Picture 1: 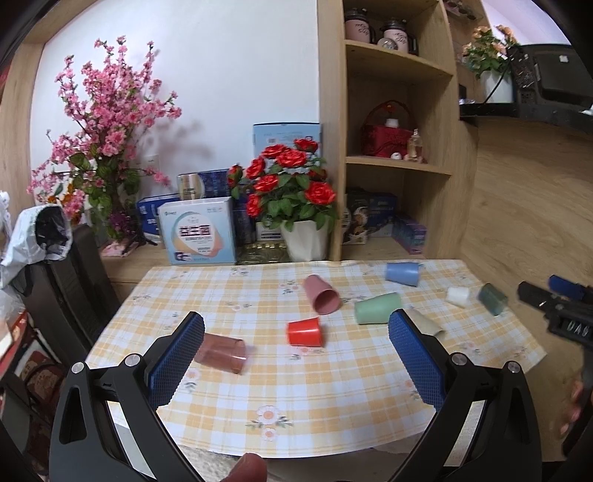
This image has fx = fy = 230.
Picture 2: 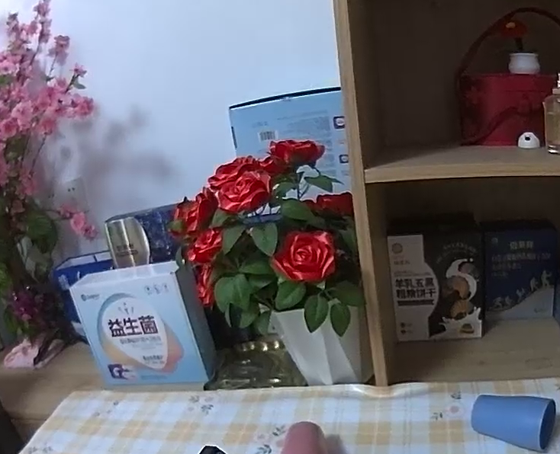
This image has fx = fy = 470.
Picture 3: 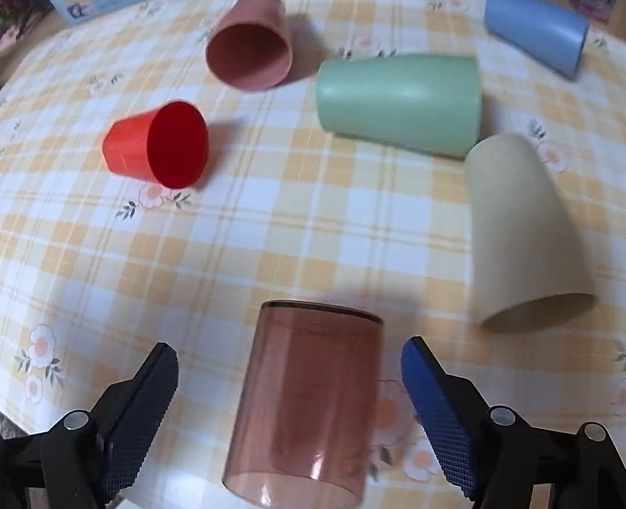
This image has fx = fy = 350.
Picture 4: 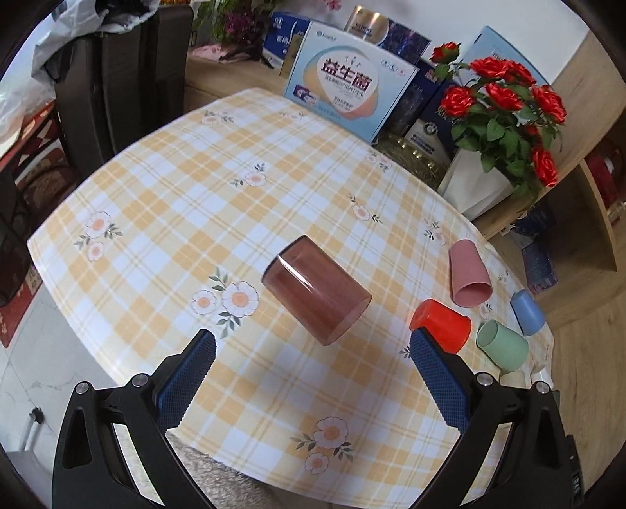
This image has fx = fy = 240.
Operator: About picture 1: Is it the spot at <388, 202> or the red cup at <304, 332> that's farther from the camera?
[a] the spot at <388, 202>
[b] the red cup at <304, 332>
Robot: [a] the spot at <388, 202>
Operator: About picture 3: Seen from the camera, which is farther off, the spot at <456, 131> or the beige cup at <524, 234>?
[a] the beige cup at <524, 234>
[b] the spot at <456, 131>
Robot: [b] the spot at <456, 131>
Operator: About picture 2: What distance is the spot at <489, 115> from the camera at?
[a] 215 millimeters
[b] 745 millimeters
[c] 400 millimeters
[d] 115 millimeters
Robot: [b] 745 millimeters
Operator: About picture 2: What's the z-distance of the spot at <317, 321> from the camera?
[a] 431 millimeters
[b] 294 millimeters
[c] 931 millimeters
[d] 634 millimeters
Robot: [d] 634 millimeters
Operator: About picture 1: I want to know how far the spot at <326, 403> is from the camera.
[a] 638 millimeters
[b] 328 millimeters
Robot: [b] 328 millimeters
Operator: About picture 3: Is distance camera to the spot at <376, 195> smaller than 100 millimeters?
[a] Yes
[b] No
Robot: [b] No
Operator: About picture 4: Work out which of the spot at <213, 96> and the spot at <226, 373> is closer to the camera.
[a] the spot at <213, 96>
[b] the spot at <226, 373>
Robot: [b] the spot at <226, 373>
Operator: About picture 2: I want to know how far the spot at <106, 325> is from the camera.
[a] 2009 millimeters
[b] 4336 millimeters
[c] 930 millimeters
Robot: [c] 930 millimeters
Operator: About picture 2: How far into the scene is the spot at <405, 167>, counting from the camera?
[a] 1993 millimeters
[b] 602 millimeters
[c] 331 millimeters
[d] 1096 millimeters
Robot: [b] 602 millimeters
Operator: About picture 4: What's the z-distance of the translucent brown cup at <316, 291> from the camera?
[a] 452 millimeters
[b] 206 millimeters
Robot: [b] 206 millimeters
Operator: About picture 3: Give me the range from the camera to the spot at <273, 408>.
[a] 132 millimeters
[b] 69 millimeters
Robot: [a] 132 millimeters
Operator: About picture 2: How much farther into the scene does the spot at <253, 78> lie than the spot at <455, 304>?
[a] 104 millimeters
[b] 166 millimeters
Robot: [b] 166 millimeters
